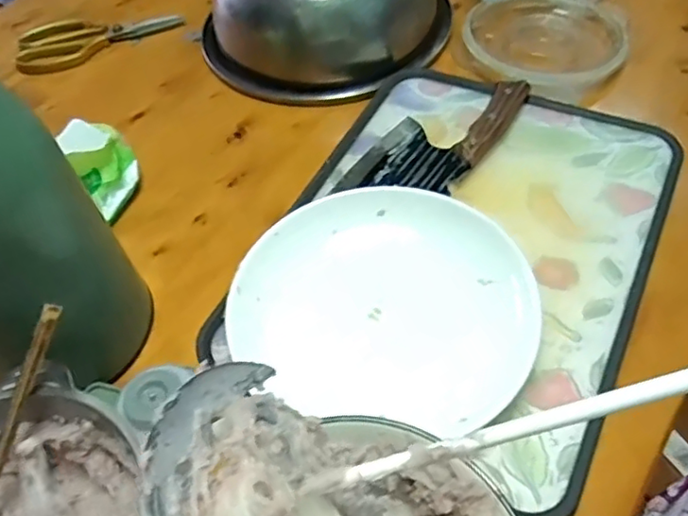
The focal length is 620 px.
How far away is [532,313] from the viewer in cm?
42.4

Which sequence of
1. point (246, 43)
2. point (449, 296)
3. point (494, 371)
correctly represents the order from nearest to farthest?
point (494, 371), point (449, 296), point (246, 43)

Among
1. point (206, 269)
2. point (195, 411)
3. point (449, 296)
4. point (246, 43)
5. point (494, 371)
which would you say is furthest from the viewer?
point (246, 43)

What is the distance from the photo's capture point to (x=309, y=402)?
0.42 meters

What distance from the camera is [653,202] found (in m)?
0.51

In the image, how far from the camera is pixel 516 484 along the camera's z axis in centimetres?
39.0

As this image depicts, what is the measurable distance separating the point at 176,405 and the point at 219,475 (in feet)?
0.09

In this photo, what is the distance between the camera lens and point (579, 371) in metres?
0.43

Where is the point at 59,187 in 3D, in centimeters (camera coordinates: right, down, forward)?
(-18.6, -4.6, 40.3)

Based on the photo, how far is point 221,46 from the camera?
2.289 feet

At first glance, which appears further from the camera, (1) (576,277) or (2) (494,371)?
(1) (576,277)

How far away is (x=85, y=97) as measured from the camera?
27.28 inches

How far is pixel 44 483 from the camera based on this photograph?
16.5cm

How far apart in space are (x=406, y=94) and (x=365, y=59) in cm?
8.1

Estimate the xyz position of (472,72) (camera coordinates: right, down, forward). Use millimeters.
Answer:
(135, -196, 650)

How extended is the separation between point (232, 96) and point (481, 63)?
27.0 centimetres

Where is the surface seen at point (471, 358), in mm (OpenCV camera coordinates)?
(88, 69, 425)

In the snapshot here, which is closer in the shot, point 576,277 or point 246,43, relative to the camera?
point 576,277

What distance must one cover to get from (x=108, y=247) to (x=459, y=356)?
0.886 feet

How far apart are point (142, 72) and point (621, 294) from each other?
22.21 inches

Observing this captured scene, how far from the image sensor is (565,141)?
22.31 inches

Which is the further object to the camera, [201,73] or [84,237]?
[201,73]

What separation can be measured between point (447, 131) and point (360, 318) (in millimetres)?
228
